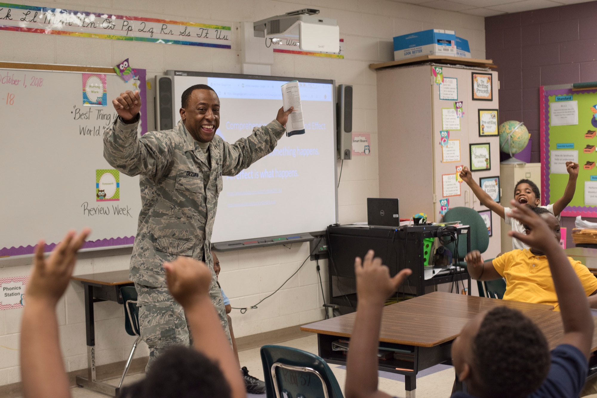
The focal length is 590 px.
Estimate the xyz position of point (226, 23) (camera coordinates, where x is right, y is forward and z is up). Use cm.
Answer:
(-54, 445, 133)

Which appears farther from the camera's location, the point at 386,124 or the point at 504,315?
the point at 386,124

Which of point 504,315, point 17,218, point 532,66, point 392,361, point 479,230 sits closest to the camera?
point 504,315

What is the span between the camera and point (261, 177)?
181 inches

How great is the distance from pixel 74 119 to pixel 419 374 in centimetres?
277

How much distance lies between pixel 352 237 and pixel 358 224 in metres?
0.16

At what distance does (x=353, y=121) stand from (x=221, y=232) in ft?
5.54

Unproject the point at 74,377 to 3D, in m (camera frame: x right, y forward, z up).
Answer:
(-1.46, 3.83, -1.17)

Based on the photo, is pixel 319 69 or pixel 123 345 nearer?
pixel 123 345

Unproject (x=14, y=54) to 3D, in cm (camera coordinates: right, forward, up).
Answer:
(-170, 353, 87)

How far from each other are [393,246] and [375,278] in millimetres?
3593

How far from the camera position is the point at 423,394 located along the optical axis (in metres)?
3.50

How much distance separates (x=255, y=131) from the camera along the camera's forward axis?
2.71 metres

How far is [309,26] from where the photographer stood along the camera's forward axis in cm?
429

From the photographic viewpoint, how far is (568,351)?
1147 millimetres

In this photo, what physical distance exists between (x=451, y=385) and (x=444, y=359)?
1.57 meters

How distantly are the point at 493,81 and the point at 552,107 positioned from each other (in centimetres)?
82

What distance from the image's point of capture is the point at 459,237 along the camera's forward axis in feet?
15.9

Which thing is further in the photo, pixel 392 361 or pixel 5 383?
pixel 5 383

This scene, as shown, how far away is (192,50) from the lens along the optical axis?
428 centimetres

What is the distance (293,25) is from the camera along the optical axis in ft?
14.0

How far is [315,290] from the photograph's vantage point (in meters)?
5.07

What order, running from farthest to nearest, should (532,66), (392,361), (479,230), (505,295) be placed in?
(532,66) → (479,230) → (505,295) → (392,361)
